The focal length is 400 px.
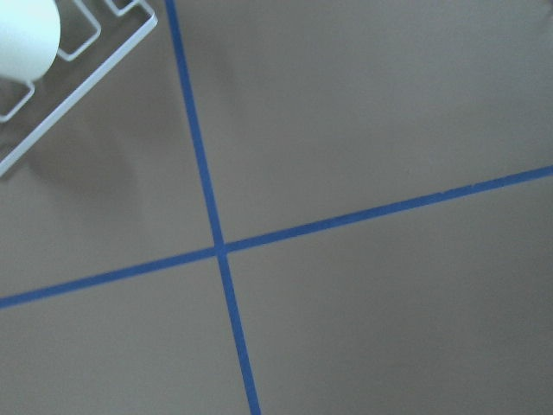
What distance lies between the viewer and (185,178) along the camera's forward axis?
407mm

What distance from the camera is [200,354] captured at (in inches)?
15.62

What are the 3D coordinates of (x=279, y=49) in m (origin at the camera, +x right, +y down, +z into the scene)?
(0.003, -0.166, 0.417)

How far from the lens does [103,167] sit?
0.405 metres

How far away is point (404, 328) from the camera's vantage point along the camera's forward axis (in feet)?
1.325

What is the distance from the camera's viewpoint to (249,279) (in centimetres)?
40.3

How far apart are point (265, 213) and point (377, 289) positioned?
136mm

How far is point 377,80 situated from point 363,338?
264 mm

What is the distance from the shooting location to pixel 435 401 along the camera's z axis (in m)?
0.400

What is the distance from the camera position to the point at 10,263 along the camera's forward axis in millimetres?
397

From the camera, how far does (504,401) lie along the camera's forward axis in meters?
0.402

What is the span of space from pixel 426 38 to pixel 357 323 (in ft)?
0.999

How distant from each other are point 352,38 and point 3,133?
0.369 meters

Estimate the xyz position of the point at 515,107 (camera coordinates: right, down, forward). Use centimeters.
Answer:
(25.0, -10.7, 42.0)

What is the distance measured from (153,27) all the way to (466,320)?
1.435 ft

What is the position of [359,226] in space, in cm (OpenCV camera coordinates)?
(8.4, 1.7, 40.9)

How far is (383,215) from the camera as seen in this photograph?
1.345 ft

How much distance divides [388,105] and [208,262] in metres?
0.245
